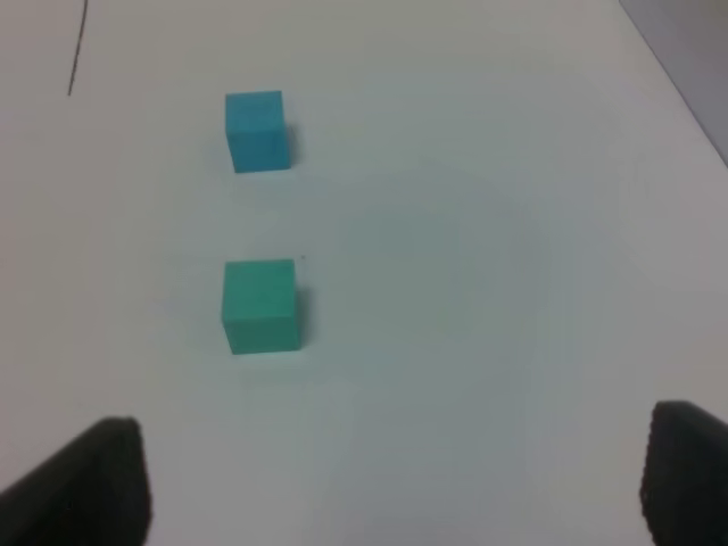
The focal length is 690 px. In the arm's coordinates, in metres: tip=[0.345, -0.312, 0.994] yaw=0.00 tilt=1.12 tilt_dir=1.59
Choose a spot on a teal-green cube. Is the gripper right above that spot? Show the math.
Teal-green cube: pixel (258, 292)
Going straight down, the gripper lands: below the image
Gap right in the image ~ -0.063 m
Gap up in the image ~ 0.193 m
Image right, in the arm's axes = (cos(yaw), sin(yaw)) = (cos(0.00), sin(0.00)) = (1.000, 0.000)
Image up, in the arm's axes = (-sin(yaw), cos(yaw)) = (0.000, 1.000)
Move = gap right * image right + gap up * image up = -0.063 * (1.000, 0.000) + 0.193 * (0.000, 1.000) = (-0.063, 0.193) m
Target = tip + move = (0.345, -0.312) + (-0.063, 0.193) = (0.282, -0.119) m
Length of the move = sqrt((-0.063)**2 + 0.193**2) = 0.203 m
Lined up (within 0.02 m)? 0.203 >= 0.02, so no
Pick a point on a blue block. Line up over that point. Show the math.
Blue block: pixel (254, 114)
Going straight down, the gripper lands: below the image
Gap right in the image ~ -0.077 m
Gap up in the image ~ 0.347 m
Image right, in the arm's axes = (cos(yaw), sin(yaw)) = (cos(0.00), sin(0.00)) = (1.000, 0.000)
Image up, in the arm's axes = (-sin(yaw), cos(yaw)) = (0.000, 1.000)
Move = gap right * image right + gap up * image up = -0.077 * (1.000, 0.000) + 0.347 * (0.000, 1.000) = (-0.077, 0.347) m
Target = tip + move = (0.345, -0.312) + (-0.077, 0.347) = (0.268, 0.035) m
Length of the move = sqrt((-0.077)**2 + 0.347**2) = 0.355 m
Already lined up (within 0.02 m)? 0.355 >= 0.02, so no
